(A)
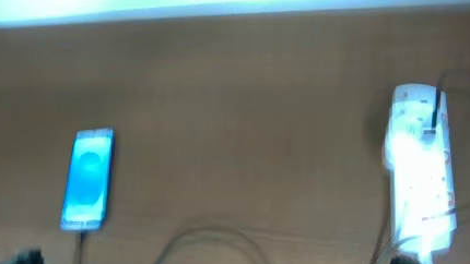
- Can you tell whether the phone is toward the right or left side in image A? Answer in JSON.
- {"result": "left"}
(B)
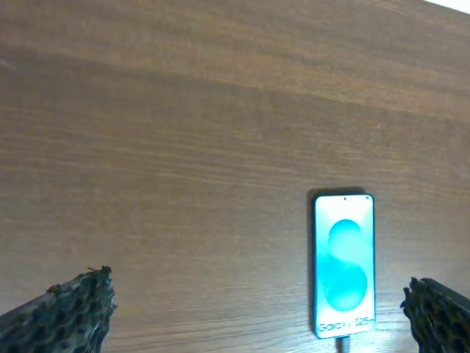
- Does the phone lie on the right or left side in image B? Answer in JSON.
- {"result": "right"}
